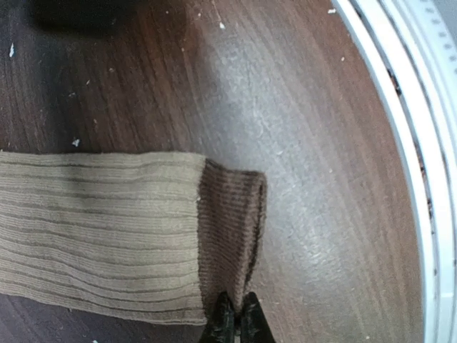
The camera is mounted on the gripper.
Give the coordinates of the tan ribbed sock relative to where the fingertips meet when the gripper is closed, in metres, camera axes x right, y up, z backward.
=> [-0.043, 0.028, -0.003]
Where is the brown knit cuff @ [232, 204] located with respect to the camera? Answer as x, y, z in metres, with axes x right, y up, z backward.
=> [-0.001, -0.009, -0.087]
